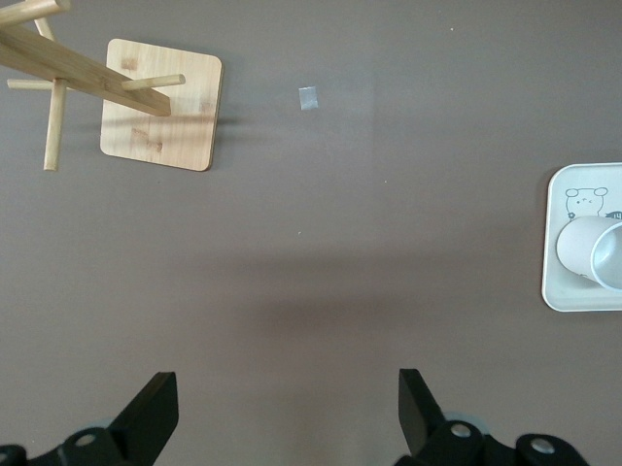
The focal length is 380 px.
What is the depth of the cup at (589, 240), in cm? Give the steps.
True size ≈ 9.0 cm
Endpoints: (589, 216), (589, 279)
Size in pixels = 279 - 216 = 63 px
Distance = focal length · true size / size in pixels = 380 · 9.0 / 63 = 54.3 cm
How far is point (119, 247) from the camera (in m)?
0.573
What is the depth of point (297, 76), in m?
0.527
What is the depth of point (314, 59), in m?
0.523
